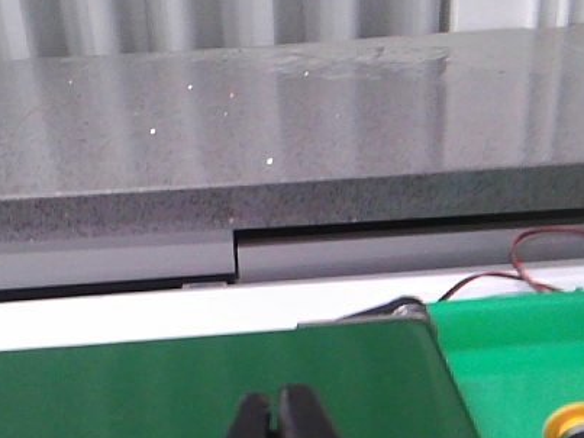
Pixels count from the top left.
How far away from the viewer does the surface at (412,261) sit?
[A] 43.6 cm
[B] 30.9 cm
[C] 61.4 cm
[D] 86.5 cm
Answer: C
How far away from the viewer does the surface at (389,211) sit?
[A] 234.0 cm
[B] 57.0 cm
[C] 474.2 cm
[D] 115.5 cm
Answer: B
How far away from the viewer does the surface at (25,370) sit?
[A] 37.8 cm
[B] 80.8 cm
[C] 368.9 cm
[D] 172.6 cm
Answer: A
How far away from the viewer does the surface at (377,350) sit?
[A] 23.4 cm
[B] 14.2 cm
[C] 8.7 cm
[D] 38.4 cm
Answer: D
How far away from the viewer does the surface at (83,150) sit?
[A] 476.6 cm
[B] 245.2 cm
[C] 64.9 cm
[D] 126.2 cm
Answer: C
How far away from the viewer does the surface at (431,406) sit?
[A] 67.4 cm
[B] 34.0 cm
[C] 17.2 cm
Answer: B
